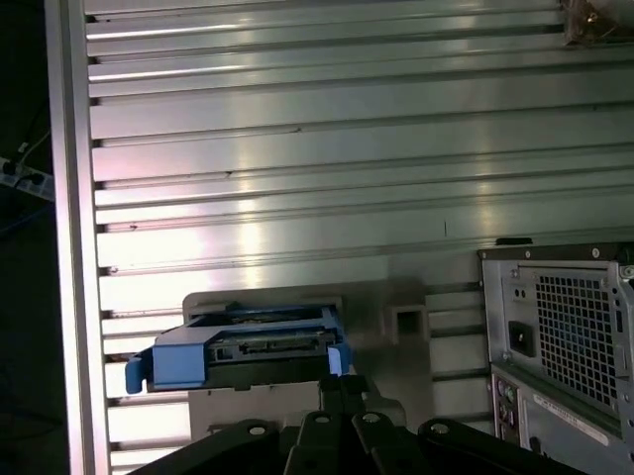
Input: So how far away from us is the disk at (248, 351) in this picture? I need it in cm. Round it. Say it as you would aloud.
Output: Twenty centimetres.
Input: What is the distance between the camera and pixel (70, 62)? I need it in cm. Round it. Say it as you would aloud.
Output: Thirty-seven centimetres.
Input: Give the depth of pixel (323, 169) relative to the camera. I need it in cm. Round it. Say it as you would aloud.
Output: Thirty-seven centimetres.
